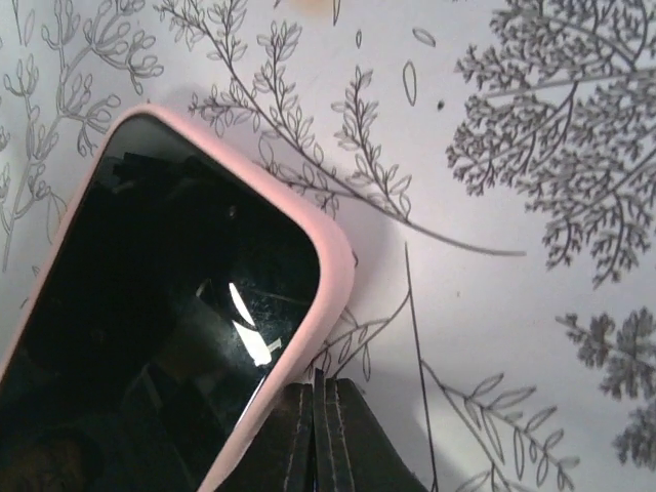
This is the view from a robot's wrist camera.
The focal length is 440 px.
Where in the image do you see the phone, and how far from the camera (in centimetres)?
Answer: [156, 339], 9.8 centimetres
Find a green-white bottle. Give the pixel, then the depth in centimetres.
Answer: No green-white bottle in view, so I can't say.
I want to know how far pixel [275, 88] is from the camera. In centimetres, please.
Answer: Somewhere near 10.5 centimetres.
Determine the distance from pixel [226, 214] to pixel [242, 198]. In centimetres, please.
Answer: It comes to 0.5 centimetres.
